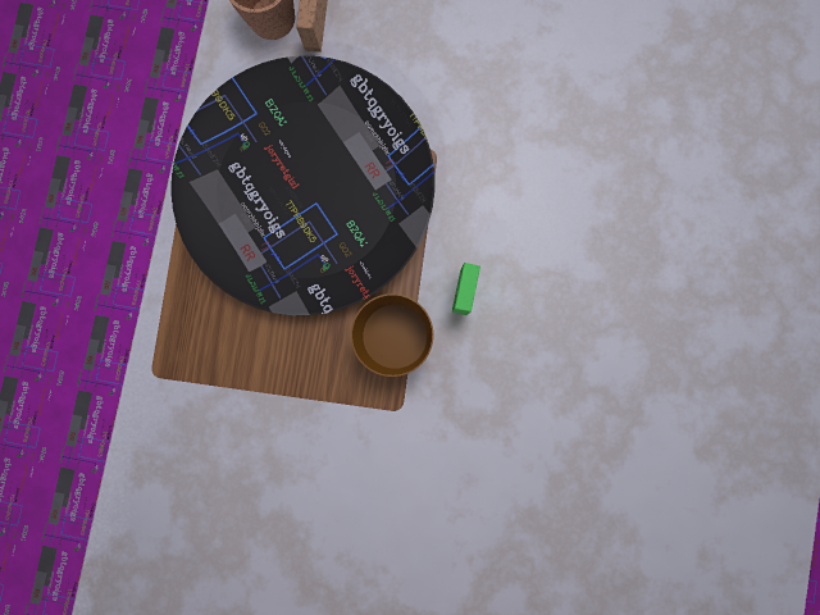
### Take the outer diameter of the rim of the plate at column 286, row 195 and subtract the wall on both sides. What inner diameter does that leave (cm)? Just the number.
24.9

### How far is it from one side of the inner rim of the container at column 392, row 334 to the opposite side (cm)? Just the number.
6.9

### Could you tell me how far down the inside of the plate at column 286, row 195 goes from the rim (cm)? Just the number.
1.8

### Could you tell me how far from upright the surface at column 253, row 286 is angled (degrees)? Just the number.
64

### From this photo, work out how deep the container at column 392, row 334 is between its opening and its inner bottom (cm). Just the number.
5.3

